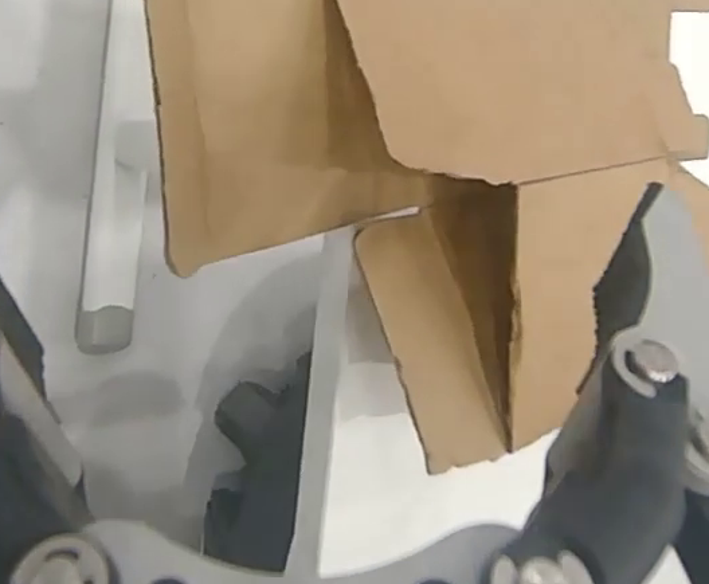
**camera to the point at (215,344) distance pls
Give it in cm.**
It's roughly 88.6 centimetres from the lens.

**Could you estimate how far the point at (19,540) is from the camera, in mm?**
Close to 68 millimetres.

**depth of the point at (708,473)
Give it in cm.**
About 8.9 centimetres from the camera.

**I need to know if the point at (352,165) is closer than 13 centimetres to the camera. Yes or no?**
No.

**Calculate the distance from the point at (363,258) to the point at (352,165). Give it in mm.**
About 27 millimetres.

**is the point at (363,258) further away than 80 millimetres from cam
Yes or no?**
Yes.

